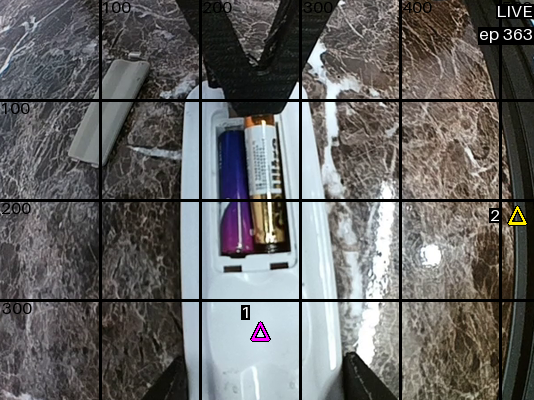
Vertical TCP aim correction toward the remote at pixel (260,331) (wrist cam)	Up.
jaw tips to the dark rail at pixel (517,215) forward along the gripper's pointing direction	3.9 cm.
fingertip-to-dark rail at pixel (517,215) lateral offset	Right: 12.2 cm.
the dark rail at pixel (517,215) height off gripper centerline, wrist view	Up: 3.8 cm.
